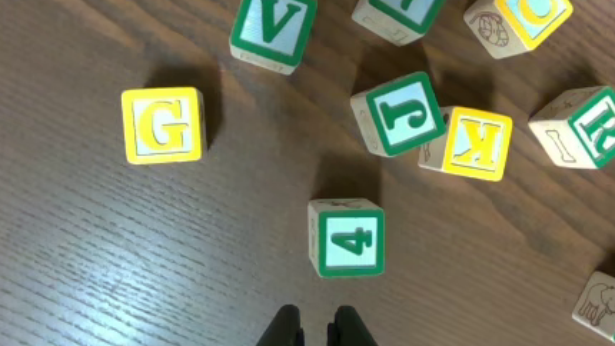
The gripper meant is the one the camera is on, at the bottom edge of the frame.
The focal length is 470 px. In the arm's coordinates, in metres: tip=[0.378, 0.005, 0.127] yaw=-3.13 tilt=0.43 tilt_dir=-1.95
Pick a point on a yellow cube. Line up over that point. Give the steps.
Yellow cube: at (160, 110)
Going straight down, the gripper lands at: (262, 218)
Error right in the image ≈ -0.043 m
Error up in the image ≈ 0.051 m
Image right, in the arm's axes = (cos(yaw), sin(yaw)) = (cos(-3.13), sin(-3.13)) = (-1.000, -0.012)
Image up, in the arm's axes = (-sin(yaw), cos(yaw)) = (0.012, -1.000)
Move = error right * image right + error up * image up = -0.043 * (-1.000, -0.012) + 0.051 * (0.012, -1.000) = (0.044, -0.050) m
New position = tip + move = (0.378, 0.005) + (0.044, -0.050) = (0.422, -0.045) m
Length of the move = sqrt(0.044^2 + (-0.050)^2) = 0.067 m
Lined up before moving (within 0.02 m)? 0.067 >= 0.02, so no
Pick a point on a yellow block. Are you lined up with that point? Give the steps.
Yellow block: at (478, 129)
Going straight down, the gripper lands at: (262, 218)
Error right in the image ≈ 0.095 m
Error up in the image ≈ 0.044 m
Image right, in the arm's axes = (cos(yaw), sin(yaw)) = (cos(-3.13), sin(-3.13)) = (-1.000, -0.012)
Image up, in the arm's axes = (-sin(yaw), cos(yaw)) = (0.012, -1.000)
Move = error right * image right + error up * image up = 0.095 * (-1.000, -0.012) + 0.044 * (0.012, -1.000) = (-0.094, -0.045) m
New position = tip + move = (0.378, 0.005) + (-0.094, -0.045) = (0.284, -0.040) m
Length of the move = sqrt((-0.094)^2 + (-0.045)^2) = 0.104 m
Lined up (within 0.02 m)? 0.104 >= 0.02, so no
